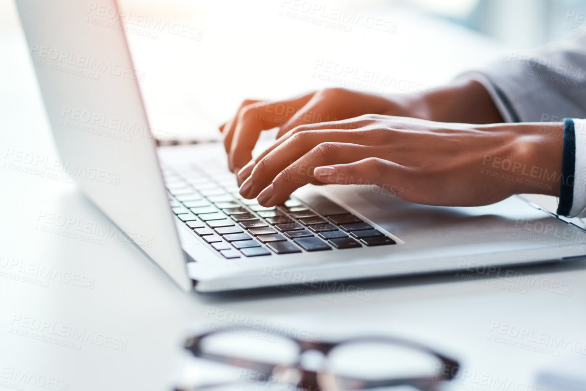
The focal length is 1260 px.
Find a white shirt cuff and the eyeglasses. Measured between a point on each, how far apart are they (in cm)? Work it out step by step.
White shirt cuff: pixel (582, 166), depth ≈ 82.0 cm
Eyeglasses: pixel (326, 363), depth ≈ 64.5 cm
Offset in the image plane ≈ 20.3 cm
Depth offset = 82.0 - 64.5 = 17.5 cm
Straight-line distance = √(offset in the image plane² + depth offset²) = √(20.3² + 17.5²) = 26.8 cm
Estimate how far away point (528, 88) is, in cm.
100.3
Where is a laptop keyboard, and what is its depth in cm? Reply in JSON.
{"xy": [259, 222], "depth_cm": 82.6}
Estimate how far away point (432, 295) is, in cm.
73.9
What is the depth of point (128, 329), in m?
0.703
